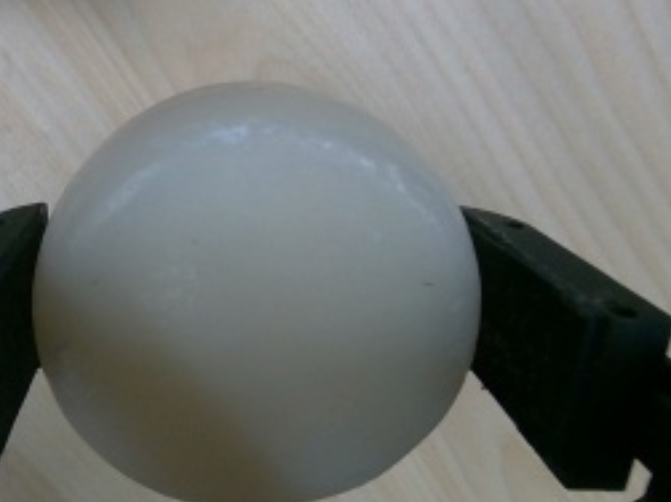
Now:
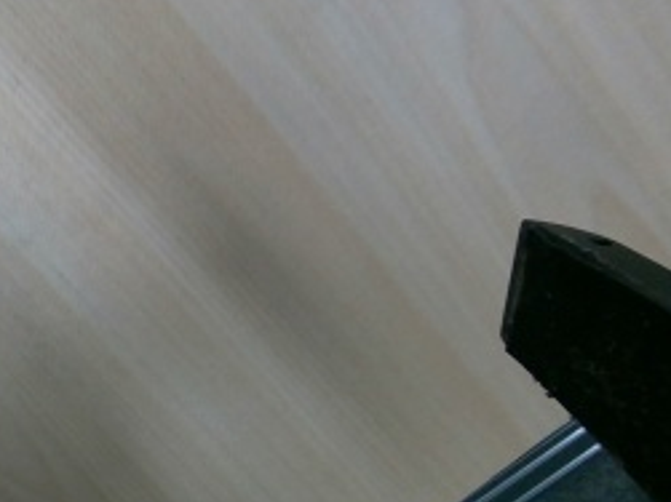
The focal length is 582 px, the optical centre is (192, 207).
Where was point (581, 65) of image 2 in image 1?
hidden
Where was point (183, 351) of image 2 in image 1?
out of view
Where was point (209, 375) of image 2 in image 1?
out of view
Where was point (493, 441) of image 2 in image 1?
out of view
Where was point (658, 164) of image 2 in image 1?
hidden
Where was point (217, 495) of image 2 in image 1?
out of view
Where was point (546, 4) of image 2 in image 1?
hidden
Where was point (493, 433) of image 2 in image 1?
out of view
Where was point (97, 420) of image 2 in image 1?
out of view
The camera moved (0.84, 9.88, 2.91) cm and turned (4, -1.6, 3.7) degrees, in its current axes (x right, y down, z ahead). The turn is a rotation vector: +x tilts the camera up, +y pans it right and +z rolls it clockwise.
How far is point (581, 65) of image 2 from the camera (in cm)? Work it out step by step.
In image 1: hidden, so can't triangulate
Estimated depth ≈ 17.4 cm
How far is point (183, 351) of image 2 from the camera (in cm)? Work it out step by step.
In image 1: out of view, so can't triangulate
Estimated depth ≈ 18.6 cm
